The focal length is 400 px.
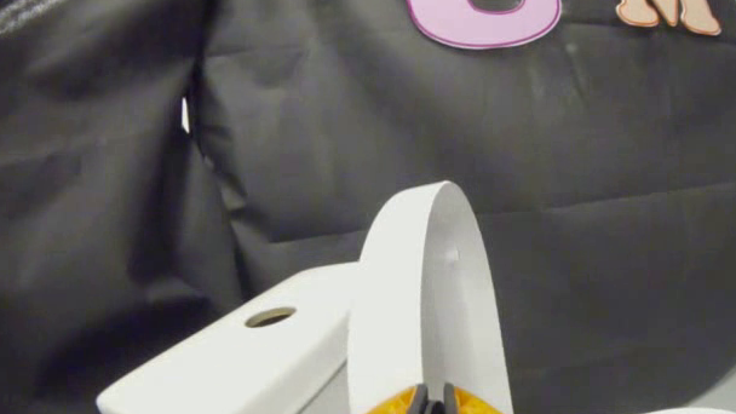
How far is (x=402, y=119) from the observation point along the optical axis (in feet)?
1.992

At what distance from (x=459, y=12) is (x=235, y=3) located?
394 millimetres

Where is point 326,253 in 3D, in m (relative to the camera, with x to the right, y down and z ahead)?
(-0.069, 0.084, 0.633)

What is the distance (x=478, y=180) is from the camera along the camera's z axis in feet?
1.982

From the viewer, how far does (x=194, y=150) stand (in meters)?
0.578

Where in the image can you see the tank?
(241, 379)

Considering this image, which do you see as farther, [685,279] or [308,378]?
[685,279]

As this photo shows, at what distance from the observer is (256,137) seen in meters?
0.622

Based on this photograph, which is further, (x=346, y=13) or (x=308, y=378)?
(x=346, y=13)

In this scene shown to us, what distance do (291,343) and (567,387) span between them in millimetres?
660

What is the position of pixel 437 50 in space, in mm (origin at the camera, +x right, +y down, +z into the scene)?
(101, -292, 588)

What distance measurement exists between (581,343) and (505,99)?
526 millimetres

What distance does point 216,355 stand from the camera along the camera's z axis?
0.815ft

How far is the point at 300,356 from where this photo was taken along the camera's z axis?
237 millimetres

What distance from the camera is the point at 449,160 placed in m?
0.606

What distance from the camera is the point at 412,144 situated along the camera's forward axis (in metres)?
0.610

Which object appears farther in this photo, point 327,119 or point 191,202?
point 327,119

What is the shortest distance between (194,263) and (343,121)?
0.328 metres
